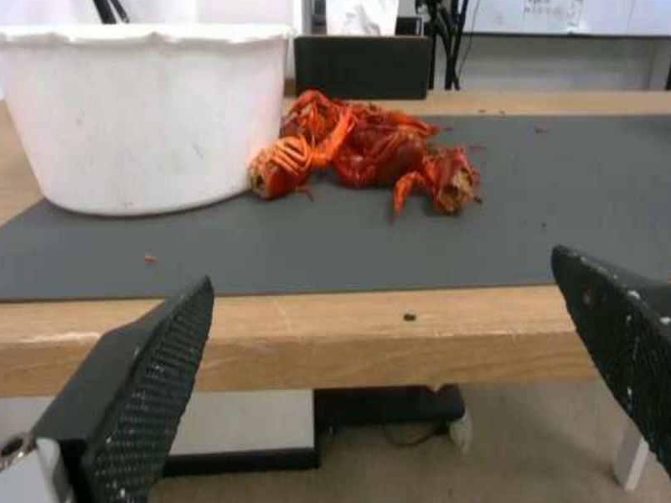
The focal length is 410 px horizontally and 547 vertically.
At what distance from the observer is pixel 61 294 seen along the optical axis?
0.664 feet

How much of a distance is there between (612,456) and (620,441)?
66 mm

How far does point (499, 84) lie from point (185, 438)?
8.290 feet

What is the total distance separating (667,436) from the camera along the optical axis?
0.075m

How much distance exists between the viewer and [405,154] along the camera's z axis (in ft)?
1.004

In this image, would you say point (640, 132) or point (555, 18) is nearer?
point (640, 132)

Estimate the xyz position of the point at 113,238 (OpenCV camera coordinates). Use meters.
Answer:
(-0.136, -0.006, 0.253)

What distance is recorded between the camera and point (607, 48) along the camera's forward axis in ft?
8.778

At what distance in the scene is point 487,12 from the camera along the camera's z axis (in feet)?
7.706

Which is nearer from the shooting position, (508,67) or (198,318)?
(198,318)

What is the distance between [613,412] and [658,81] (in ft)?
7.851

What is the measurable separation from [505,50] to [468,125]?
2468 millimetres

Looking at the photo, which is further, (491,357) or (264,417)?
(264,417)

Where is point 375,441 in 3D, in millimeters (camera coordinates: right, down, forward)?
(115, 402, 1160)

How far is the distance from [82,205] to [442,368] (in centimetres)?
24.4

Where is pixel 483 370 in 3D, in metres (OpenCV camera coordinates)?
(0.066, 0.040, 0.182)

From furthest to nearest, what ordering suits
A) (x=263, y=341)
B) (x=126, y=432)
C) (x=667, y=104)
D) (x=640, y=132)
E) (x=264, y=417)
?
(x=264, y=417), (x=667, y=104), (x=640, y=132), (x=263, y=341), (x=126, y=432)

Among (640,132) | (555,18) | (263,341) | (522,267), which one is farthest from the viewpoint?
(555,18)

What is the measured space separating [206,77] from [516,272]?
0.665 ft

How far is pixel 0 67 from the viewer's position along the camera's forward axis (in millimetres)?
248

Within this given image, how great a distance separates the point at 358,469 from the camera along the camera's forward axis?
1.093m

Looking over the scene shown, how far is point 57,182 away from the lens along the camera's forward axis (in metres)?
0.274

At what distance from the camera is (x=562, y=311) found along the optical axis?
0.189 metres
